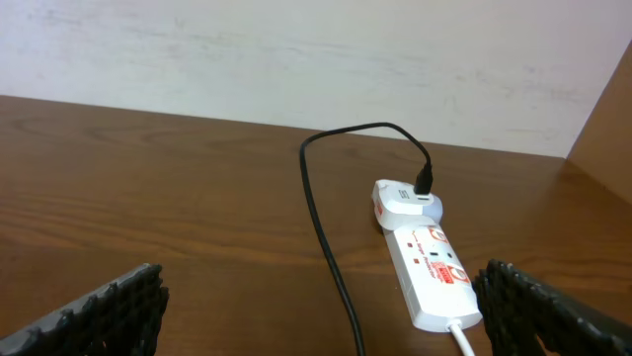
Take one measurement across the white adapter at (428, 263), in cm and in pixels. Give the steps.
Physical span ~ 17.0 cm
Endpoints: (400, 182), (452, 333)
Span in pixels = sqrt((452 - 400)**2 + (333 - 182)**2) = 160 px
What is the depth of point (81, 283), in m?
0.276
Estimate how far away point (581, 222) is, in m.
0.446
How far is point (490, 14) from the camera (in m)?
0.517
